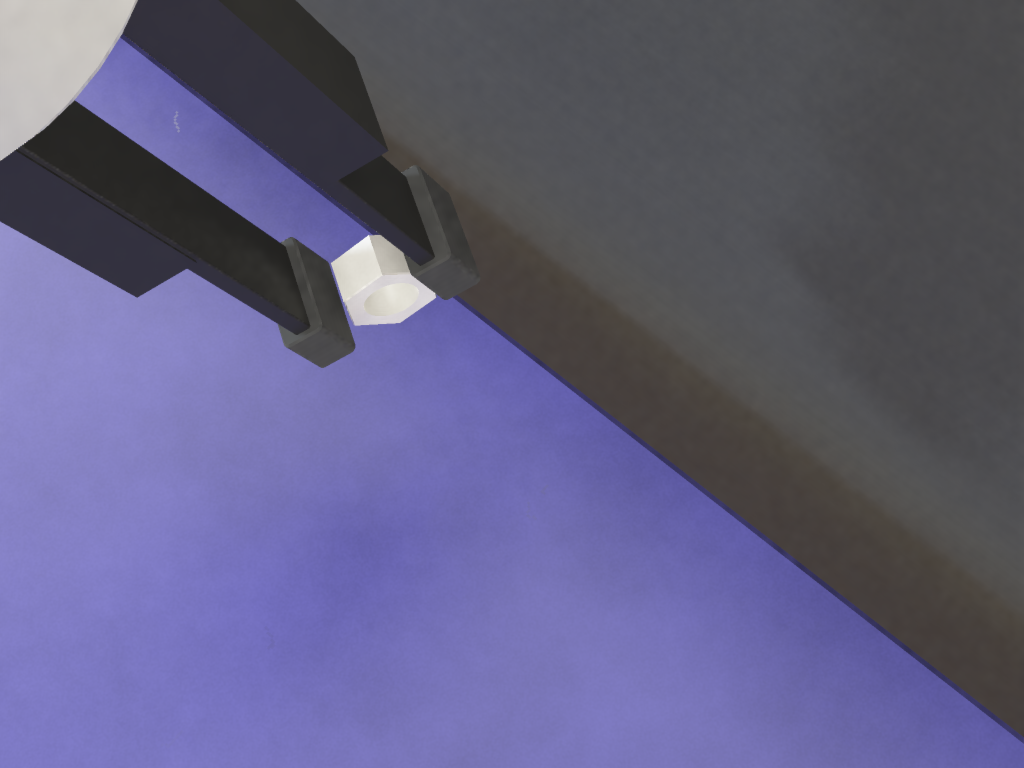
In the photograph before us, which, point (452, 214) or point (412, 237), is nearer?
point (412, 237)

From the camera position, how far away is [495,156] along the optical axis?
432 mm

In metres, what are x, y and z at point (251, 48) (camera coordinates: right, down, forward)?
(-0.041, -0.053, 0.246)

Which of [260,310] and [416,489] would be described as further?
[416,489]

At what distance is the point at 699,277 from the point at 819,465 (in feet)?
0.244

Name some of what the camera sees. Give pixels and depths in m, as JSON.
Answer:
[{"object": "nut", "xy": [378, 283], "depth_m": 0.330}]

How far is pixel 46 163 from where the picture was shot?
25.5 centimetres

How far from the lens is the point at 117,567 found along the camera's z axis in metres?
0.405

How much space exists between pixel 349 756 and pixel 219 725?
33mm

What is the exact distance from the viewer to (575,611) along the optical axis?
1.315 ft

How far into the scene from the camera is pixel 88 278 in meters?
0.434

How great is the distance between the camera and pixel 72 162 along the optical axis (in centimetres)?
26.3

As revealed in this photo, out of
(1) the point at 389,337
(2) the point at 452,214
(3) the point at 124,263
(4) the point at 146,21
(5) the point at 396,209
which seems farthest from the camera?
(1) the point at 389,337

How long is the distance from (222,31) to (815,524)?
0.289 meters

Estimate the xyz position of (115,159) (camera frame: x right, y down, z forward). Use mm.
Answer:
(-70, -40, 279)

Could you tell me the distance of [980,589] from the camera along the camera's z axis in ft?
1.405

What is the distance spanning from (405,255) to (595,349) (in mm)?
179

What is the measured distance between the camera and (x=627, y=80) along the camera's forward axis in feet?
1.144
